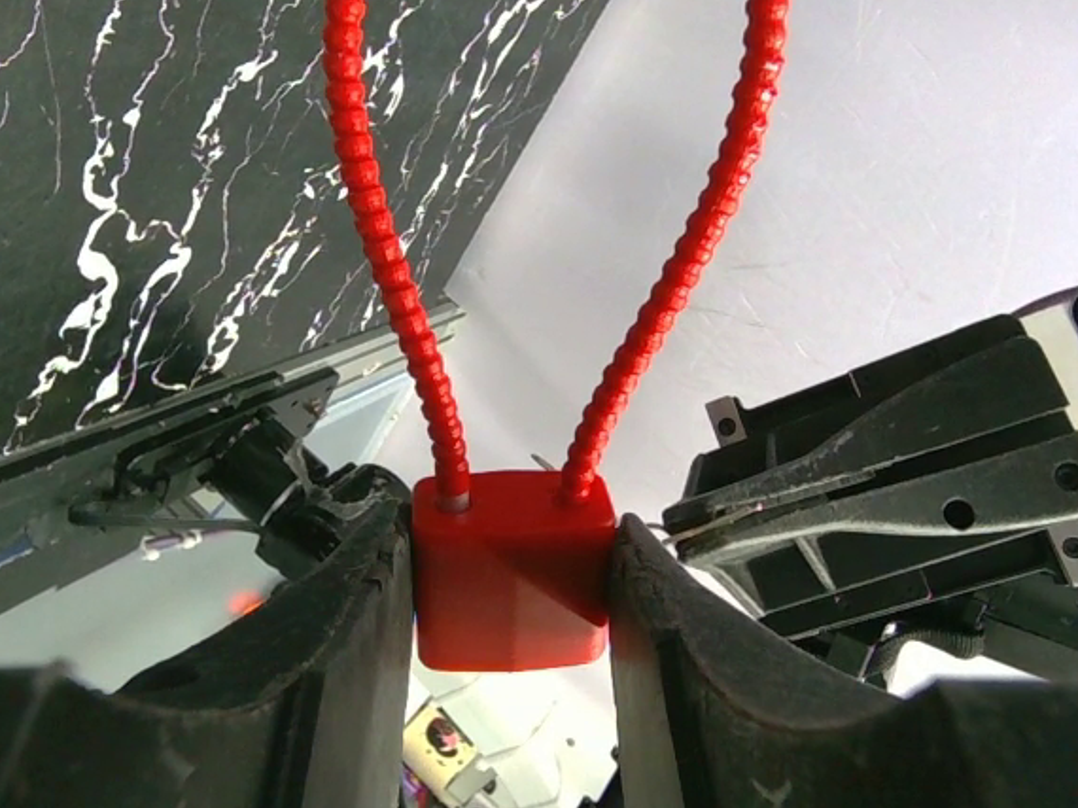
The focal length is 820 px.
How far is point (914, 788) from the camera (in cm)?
3.8
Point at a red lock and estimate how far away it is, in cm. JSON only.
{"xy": [513, 555], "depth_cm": 12.9}
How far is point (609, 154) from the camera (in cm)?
67.2
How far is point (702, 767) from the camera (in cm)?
6.5
